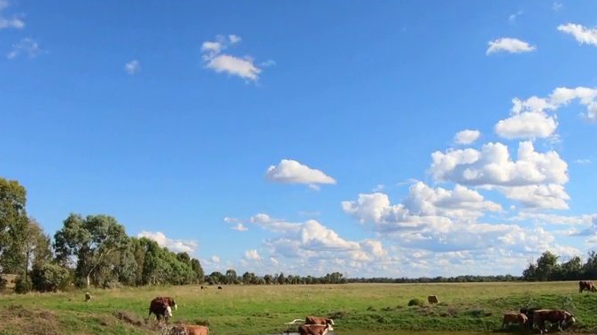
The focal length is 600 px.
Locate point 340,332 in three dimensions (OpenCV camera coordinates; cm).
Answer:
(272, 1061, 3749)

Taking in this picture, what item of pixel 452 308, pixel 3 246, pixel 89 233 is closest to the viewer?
pixel 452 308

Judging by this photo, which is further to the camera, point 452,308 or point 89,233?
point 89,233

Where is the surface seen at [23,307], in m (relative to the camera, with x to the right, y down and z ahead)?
(-11.75, 6.08, 26.32)

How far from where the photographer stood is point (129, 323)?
96.8 ft

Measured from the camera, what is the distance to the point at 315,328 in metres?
34.1

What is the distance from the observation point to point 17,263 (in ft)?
209

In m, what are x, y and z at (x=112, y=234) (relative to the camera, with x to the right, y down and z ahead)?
(-24.40, 9.10, 80.89)

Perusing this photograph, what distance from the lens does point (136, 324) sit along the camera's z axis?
29.7 metres

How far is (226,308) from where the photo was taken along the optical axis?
47246 mm

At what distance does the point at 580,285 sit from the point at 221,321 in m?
28.9

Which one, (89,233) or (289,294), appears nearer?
(289,294)

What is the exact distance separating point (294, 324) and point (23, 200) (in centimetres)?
3940

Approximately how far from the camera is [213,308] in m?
46.2

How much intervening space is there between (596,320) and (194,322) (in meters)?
24.4

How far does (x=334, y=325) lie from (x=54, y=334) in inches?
869

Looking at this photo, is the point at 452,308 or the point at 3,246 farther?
the point at 3,246

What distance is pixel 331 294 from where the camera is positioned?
214 ft

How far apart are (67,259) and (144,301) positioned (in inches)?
1319

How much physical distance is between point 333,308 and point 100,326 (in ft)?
87.5

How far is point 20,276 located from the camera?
65572 millimetres

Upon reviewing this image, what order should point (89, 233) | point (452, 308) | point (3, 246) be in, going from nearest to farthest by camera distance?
point (452, 308)
point (3, 246)
point (89, 233)

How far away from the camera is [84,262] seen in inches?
3131
